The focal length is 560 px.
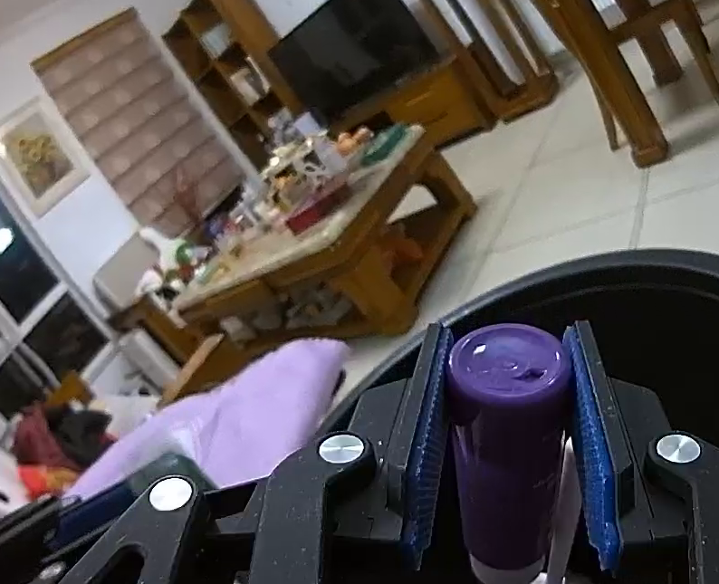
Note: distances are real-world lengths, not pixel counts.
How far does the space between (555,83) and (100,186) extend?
3.46 metres

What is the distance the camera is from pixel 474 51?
3.30 meters

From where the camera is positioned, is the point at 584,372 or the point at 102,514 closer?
the point at 584,372

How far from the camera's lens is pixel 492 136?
10.624ft

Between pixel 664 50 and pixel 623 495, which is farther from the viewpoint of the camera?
pixel 664 50

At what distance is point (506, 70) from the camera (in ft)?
10.93

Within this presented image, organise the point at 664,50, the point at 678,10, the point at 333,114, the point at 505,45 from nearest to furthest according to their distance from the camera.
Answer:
the point at 678,10 → the point at 664,50 → the point at 505,45 → the point at 333,114

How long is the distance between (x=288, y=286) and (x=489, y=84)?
1.93 meters

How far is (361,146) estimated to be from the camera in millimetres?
2407

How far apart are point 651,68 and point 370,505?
2.78 metres

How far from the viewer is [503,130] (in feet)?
10.47

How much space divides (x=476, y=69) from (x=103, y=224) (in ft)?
9.85

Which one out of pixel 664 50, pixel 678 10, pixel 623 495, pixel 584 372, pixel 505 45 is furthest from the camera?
pixel 505 45

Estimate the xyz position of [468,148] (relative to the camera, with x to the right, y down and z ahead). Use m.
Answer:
(0.661, -0.885, 3.345)

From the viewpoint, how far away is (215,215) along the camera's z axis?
4.63 meters

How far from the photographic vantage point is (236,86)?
4.51 m

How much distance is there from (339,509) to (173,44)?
17.369 ft

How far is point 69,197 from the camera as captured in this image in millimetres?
3906

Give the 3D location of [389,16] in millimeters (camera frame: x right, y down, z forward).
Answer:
(136, -1775, 3369)

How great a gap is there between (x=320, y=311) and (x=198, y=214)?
2518mm

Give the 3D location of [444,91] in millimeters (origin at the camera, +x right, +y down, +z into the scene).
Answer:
(504, -1246, 3341)

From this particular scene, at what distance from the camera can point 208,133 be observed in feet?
15.78

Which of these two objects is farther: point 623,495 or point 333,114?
point 333,114
